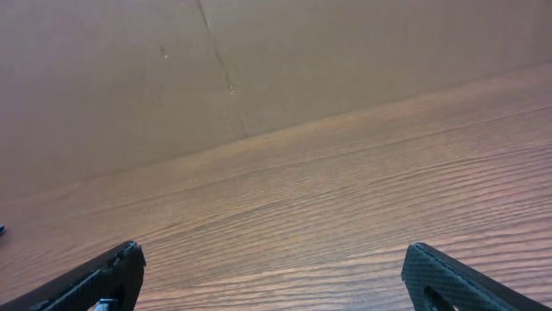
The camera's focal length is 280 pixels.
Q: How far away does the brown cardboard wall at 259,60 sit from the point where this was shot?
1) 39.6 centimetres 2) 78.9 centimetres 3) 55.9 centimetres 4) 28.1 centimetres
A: 3
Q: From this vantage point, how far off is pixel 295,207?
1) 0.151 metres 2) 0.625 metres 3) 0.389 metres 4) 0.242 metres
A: 3
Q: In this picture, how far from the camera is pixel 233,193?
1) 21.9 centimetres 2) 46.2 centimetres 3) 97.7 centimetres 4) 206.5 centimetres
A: 2
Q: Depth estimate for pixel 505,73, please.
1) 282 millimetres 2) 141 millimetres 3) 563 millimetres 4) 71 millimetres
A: 3
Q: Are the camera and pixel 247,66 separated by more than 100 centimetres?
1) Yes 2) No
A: 2
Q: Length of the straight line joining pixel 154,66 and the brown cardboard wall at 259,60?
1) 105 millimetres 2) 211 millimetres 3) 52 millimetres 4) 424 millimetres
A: 2
